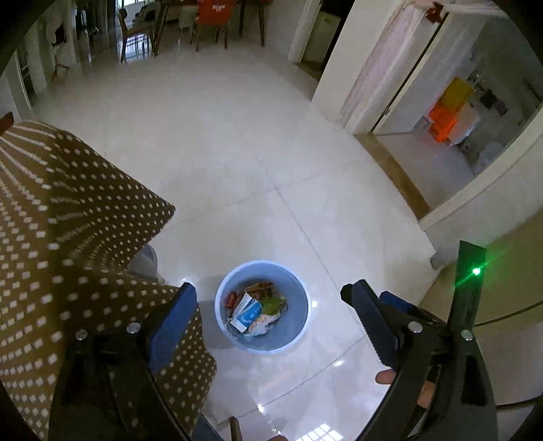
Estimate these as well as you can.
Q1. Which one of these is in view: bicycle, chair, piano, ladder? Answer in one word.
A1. chair

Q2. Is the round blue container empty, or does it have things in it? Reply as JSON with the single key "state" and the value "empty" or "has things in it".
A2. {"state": "has things in it"}

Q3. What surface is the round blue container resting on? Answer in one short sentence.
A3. It is resting on a shiny white floor.

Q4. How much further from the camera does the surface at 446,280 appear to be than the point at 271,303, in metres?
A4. 0.315

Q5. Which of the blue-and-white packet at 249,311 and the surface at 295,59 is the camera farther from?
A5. surface at 295,59

